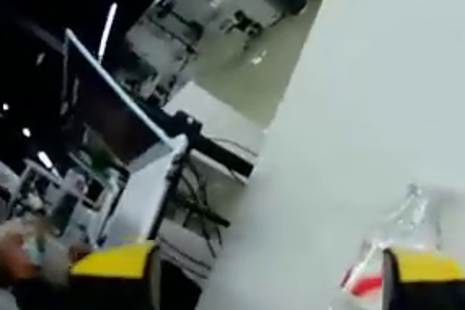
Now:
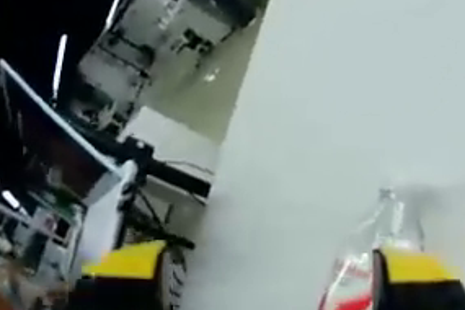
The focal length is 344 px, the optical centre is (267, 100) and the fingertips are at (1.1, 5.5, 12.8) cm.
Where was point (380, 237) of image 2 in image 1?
[403, 227]
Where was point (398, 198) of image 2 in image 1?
[423, 195]
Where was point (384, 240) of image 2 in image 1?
[406, 229]
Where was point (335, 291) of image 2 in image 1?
[361, 268]
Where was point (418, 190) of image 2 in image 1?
[440, 191]
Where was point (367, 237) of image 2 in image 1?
[392, 226]
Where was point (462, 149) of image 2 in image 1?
out of view
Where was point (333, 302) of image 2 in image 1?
[358, 277]
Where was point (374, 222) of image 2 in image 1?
[399, 215]
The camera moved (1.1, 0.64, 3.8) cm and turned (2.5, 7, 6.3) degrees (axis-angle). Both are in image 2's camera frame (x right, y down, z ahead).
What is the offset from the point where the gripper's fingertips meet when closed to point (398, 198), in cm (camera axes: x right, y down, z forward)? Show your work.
In image 1: (423, 195)
Lens distortion: too large to triangulate
Depth ≈ 20.5 cm
Right of the camera ≈ 8.5 cm
Down from the camera ≈ 6.3 cm
Offset = (right, down, depth) - fingertips = (8.5, 6.3, 20.5) - (1.1, 5.5, 12.8) = (7.4, 0.8, 7.7) cm
If I closed now, would that point be between the fingertips? no
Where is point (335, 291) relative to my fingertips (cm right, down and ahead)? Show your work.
In image 1: (361, 268)
Lens distortion: too large to triangulate
Depth ≈ 18.5 cm
Right of the camera ≈ 4.2 cm
Down from the camera ≈ 11.7 cm
Offset = (right, down, depth) - fingertips = (4.2, 11.7, 18.5) - (1.1, 5.5, 12.8) = (3.1, 6.2, 5.7) cm
If I closed now, would that point be between the fingertips? no
